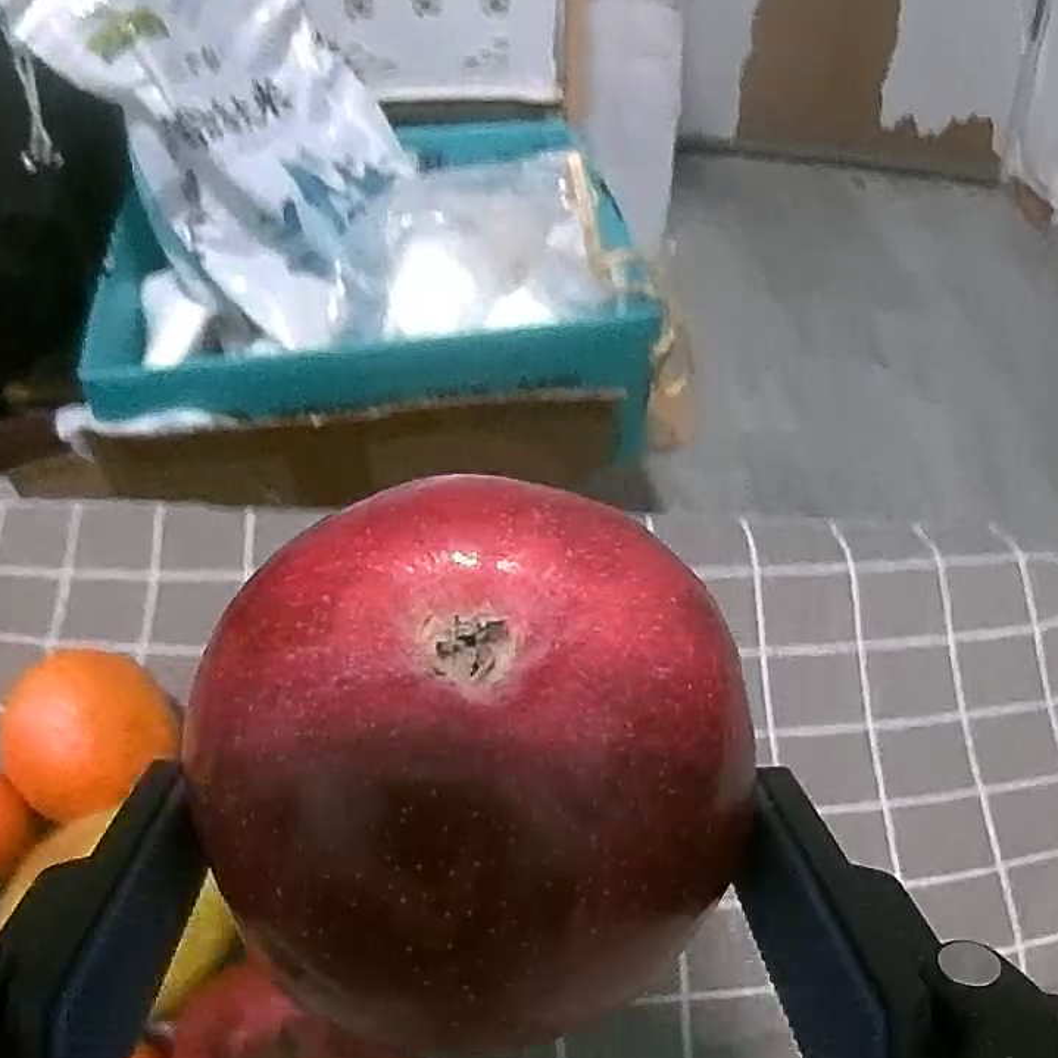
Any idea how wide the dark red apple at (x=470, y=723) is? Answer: ~2.4 inches
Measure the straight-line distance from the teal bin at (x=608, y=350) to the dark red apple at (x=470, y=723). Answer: ~18.5 inches
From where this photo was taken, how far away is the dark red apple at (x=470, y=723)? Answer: ~3.3 inches
